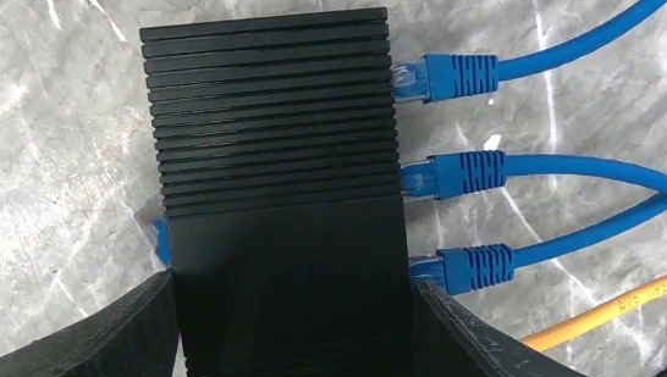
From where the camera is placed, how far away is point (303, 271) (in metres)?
0.142

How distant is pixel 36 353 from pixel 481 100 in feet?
0.531

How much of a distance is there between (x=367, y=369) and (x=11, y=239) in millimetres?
121

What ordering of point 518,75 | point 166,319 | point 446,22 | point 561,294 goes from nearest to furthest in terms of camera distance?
1. point 166,319
2. point 518,75
3. point 446,22
4. point 561,294

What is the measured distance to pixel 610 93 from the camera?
0.205 metres

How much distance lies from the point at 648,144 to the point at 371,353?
5.76 inches

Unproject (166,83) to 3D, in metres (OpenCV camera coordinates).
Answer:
(-0.043, -0.027, 0.136)

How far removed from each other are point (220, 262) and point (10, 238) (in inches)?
3.11

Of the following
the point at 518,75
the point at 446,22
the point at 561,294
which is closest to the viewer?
the point at 518,75

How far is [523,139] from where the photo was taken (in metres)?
0.200

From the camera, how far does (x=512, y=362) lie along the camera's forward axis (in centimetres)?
8.6

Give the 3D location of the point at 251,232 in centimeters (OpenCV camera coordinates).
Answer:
(-2.2, 1.2, 14.0)

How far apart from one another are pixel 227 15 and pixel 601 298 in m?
0.183

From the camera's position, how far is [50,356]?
0.084 m

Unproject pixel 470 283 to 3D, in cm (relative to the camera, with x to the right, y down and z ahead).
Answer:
(4.1, 2.8, 15.5)

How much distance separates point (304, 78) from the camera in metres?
0.139

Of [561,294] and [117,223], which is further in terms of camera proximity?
[561,294]

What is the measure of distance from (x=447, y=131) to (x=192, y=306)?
10.9cm

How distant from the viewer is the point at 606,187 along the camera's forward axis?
0.211 m

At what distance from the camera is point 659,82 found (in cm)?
20.9

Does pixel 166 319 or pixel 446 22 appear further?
pixel 446 22

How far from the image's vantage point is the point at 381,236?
0.143m

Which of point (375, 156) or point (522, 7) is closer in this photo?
point (375, 156)
